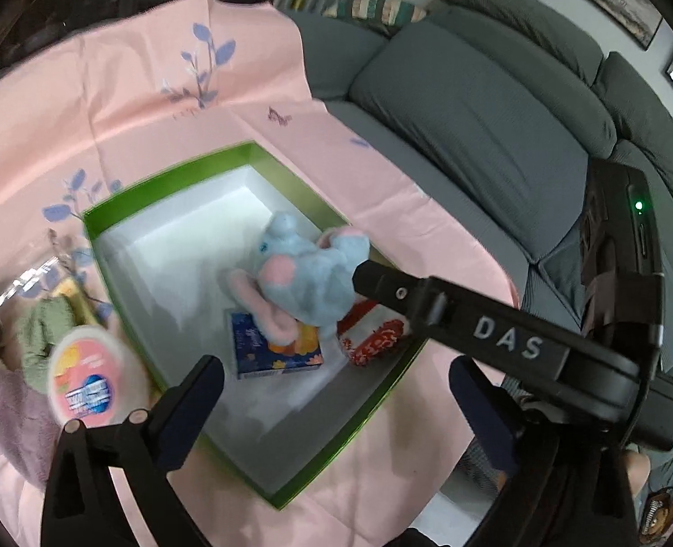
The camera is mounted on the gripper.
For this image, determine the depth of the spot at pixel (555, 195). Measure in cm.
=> 48cm from the camera.
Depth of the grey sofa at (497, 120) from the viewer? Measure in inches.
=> It's roughly 19in from the lens.
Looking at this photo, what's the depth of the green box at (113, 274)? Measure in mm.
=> 205mm.
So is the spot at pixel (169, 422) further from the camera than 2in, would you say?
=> yes
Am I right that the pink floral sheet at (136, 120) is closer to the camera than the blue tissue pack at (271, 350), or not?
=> no
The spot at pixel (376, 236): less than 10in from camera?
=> no
